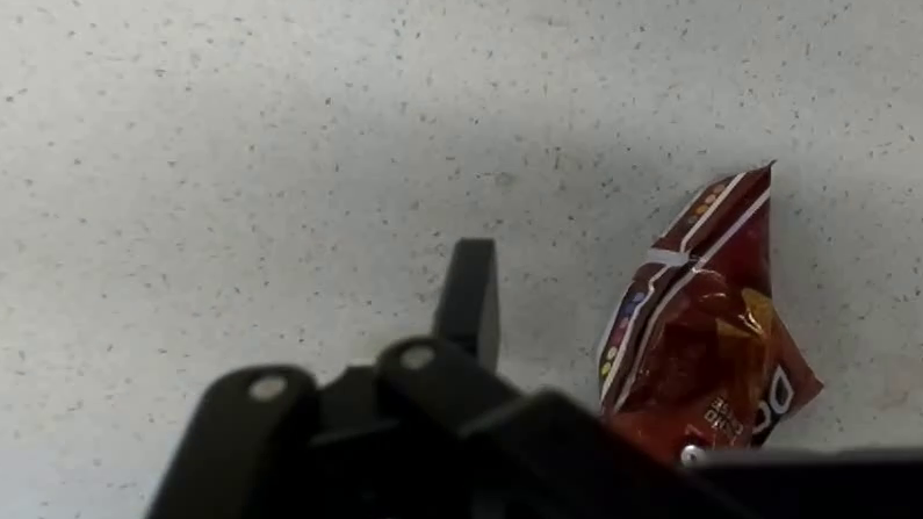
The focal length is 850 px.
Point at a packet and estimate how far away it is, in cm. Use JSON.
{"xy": [701, 344], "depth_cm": 32.7}
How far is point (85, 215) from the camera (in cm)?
35.0
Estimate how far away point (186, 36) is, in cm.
33.2
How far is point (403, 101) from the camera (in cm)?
35.3
